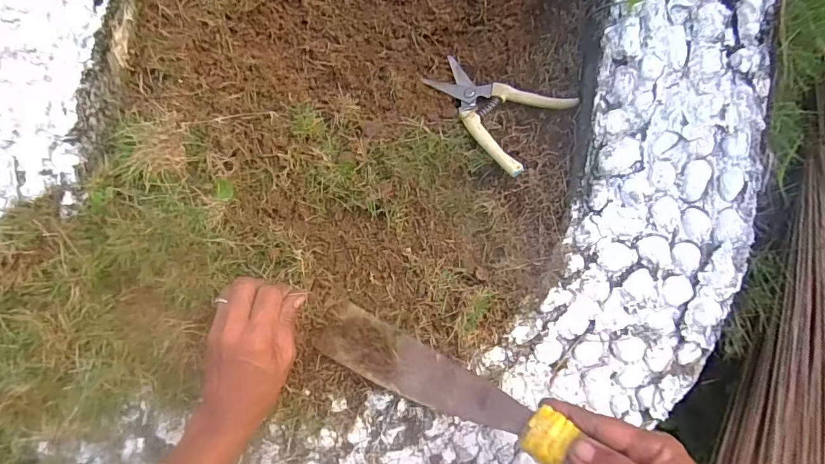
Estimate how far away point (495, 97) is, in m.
0.514
